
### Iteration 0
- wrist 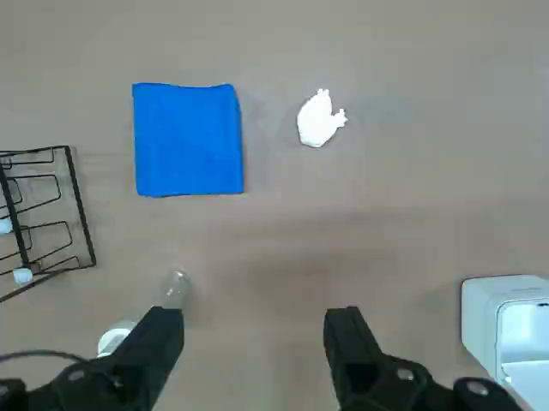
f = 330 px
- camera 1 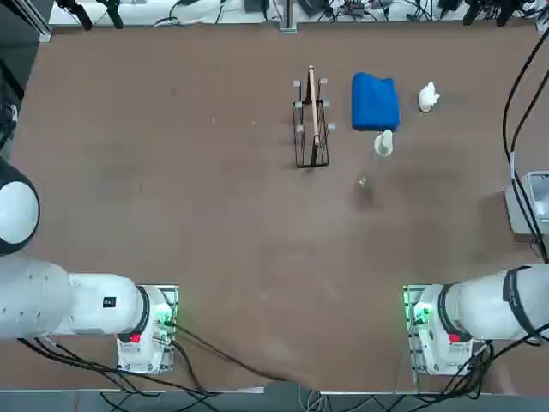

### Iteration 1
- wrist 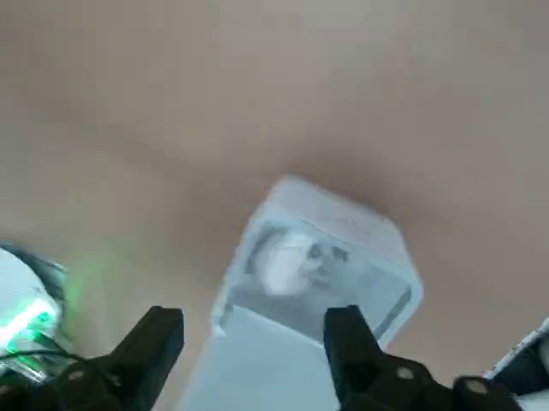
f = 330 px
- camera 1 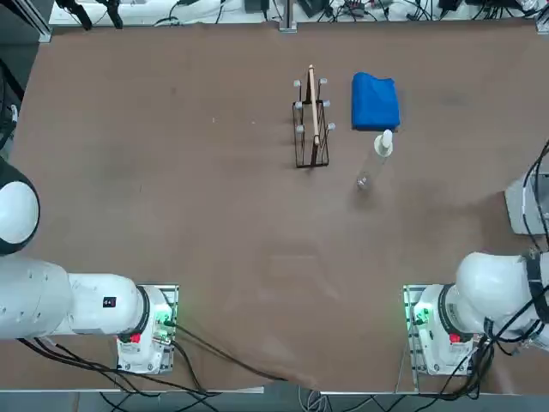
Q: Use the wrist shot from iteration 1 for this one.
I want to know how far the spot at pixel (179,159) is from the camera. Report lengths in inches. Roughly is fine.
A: Approx. 15 inches
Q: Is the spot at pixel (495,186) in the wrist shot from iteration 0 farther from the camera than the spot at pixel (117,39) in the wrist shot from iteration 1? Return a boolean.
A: True
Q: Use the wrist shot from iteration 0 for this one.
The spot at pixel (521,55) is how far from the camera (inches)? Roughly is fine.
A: Approx. 22 inches
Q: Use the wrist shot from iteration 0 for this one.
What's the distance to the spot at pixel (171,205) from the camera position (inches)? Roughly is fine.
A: Approx. 24 inches
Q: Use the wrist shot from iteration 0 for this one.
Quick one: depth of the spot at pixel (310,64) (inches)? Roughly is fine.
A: Approx. 22 inches
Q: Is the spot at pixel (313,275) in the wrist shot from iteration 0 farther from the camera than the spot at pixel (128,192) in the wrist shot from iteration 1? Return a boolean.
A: True
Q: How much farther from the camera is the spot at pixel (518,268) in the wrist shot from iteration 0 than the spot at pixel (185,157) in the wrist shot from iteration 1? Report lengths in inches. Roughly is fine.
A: 10 inches
